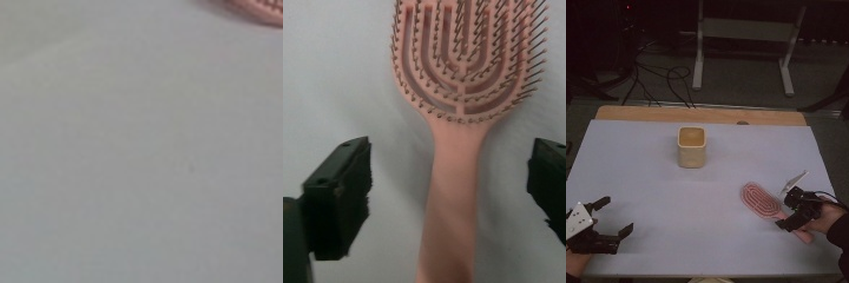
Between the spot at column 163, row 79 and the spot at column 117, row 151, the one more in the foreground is the spot at column 117, row 151.
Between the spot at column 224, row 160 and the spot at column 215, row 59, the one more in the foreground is the spot at column 224, row 160.
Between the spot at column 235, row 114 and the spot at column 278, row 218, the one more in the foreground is the spot at column 278, row 218.
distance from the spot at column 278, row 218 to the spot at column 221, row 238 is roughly 1.1 inches
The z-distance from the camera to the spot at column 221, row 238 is 9.4 inches.
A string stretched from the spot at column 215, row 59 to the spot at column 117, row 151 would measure 4.3 inches.
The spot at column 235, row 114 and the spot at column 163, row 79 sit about 1.6 inches from each other.
